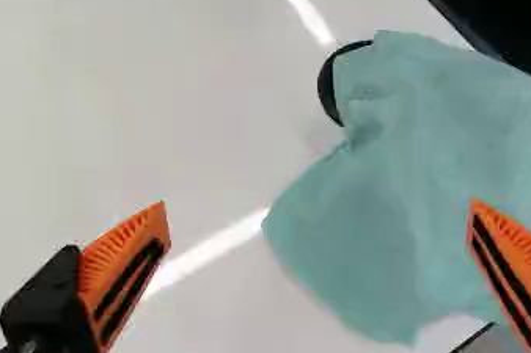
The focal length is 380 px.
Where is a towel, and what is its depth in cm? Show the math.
Position in the image: (450, 126)
Edge pixels: (388, 341), (508, 67)
Span in pixels = √((508 - 388)² + (341 - 67)²) = 299 px
Physical span ≈ 20.7 cm
Distance from the camera = focal length · physical span / span in pixels = 380 · 20.7 / 299 = 26.3 cm
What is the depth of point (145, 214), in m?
0.162
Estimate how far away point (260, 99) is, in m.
0.315
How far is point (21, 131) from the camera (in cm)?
31.0
